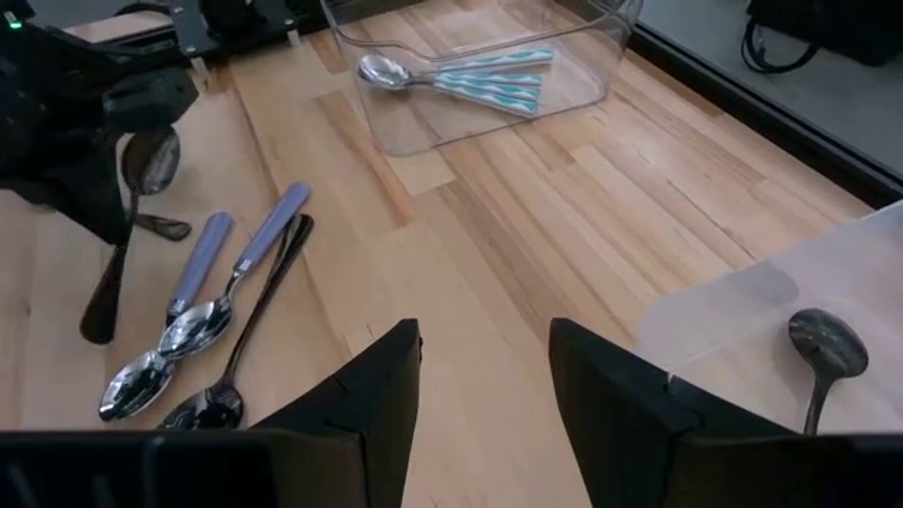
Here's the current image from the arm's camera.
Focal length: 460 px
**Does the dark spoon seen at (828, 345) appear somewhere other than right of the photo's centre?**
no

**If this shot were displayed mirrored, like a selfie preview, is the dark spoon seen at (828, 345) on the right or left of the light-blue handle seen at (528, 57)?**
left

